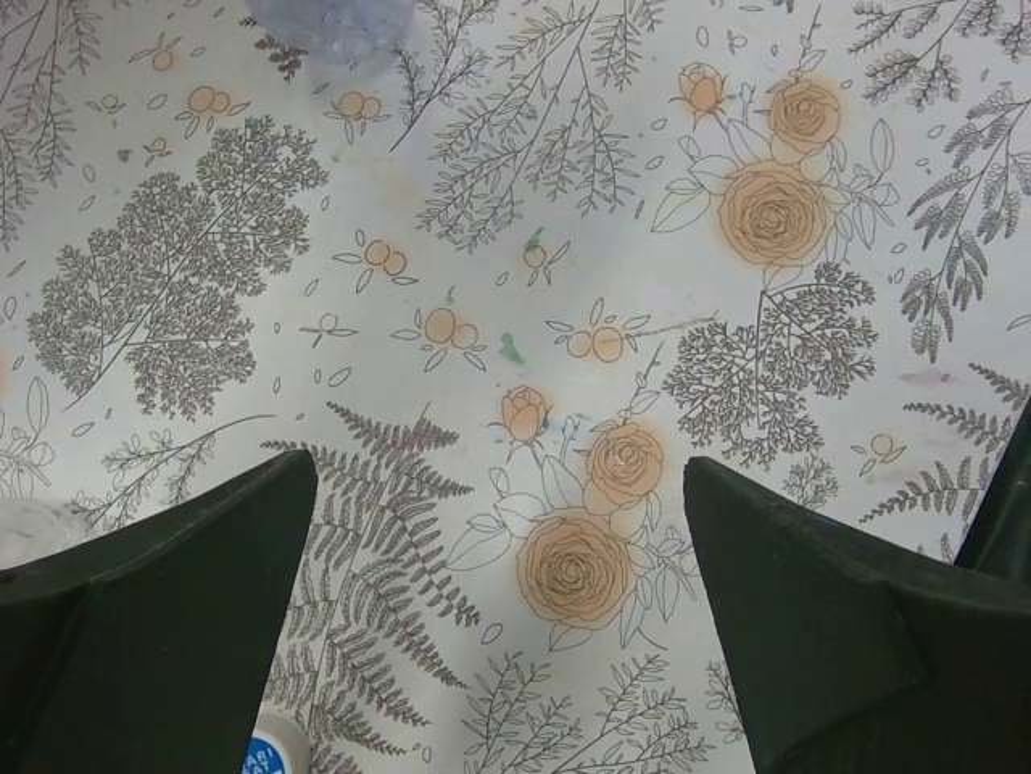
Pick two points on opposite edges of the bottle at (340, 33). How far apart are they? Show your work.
Actual span ≈ 5.5 cm
Edges: (268, 33), (406, 33)
Apparent span = 406 − 268 = 138 px
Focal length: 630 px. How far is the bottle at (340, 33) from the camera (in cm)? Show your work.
Distance from the camera = focal length × actual span ÷ apparent span = 630 × 5.5 ÷ 138 = 25.1 cm
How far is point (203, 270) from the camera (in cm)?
23.8
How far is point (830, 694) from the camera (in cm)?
8.2
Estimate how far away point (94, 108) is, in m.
0.247
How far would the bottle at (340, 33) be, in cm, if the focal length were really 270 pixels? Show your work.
Distance from the camera = focal length × actual span ÷ apparent span = 270 × 5.5 ÷ 138 = 10.8 cm
